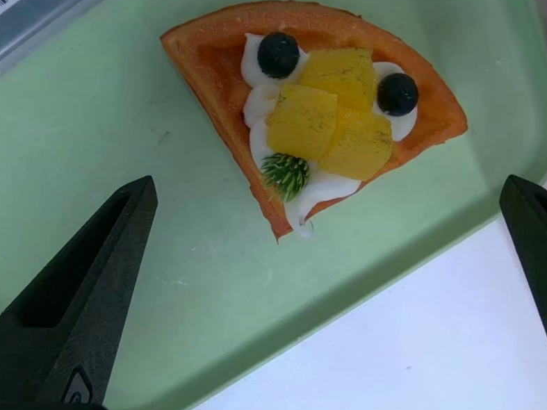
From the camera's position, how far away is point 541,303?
9.6cm

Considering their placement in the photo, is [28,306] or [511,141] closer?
[28,306]

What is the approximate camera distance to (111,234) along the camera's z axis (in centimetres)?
9.5

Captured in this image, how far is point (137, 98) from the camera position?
6.73 inches

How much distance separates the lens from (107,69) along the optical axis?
0.166 metres

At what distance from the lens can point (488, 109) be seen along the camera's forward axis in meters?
0.196

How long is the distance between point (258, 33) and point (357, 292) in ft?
0.421

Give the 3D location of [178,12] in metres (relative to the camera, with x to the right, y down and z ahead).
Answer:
(-0.034, -0.069, 0.164)

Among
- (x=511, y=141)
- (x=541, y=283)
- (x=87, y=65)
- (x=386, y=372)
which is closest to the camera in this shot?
(x=541, y=283)

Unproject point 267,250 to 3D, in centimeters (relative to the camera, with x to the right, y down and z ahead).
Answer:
(-0.2, 2.0, 20.0)

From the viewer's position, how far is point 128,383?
0.689 ft

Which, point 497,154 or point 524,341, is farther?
point 524,341

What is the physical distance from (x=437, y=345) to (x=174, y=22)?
0.201 m

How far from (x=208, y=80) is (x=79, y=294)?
83 millimetres

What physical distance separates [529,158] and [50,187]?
20.8cm

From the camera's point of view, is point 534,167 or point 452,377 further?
point 452,377

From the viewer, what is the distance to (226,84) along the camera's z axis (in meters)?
0.142

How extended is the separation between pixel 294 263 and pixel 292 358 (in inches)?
2.10

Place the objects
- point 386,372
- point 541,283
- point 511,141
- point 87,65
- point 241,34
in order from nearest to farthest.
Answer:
point 541,283 < point 241,34 < point 87,65 < point 511,141 < point 386,372

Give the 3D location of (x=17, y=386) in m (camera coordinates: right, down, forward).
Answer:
(-0.036, 0.025, 0.063)

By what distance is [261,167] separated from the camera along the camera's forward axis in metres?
0.147

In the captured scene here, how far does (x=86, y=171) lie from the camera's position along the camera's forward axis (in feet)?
0.579

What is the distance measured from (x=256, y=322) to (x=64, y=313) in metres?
0.137
